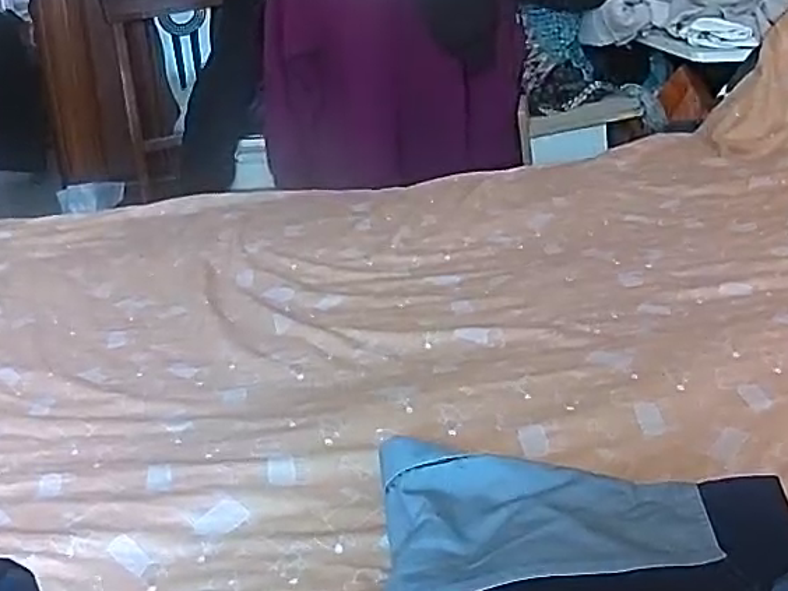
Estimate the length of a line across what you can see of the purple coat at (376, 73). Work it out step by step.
Real size ~ 56.1 cm
Endpoints: (263, 78), (520, 68)
Size in pixels = sqrt((520 - 263)**2 + (78 - 68)**2) = 257 px
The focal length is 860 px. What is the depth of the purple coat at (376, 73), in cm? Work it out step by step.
Depth = focal length * real size / size in pixels = 860 * 56.1 / 257 = 187.7 cm
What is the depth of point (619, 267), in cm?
96.6
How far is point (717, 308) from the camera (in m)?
0.843
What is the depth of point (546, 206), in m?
1.189
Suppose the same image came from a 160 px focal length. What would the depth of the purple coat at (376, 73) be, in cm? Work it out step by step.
Depth = focal length * real size / size in pixels = 160 * 56.1 / 257 = 34.9 cm
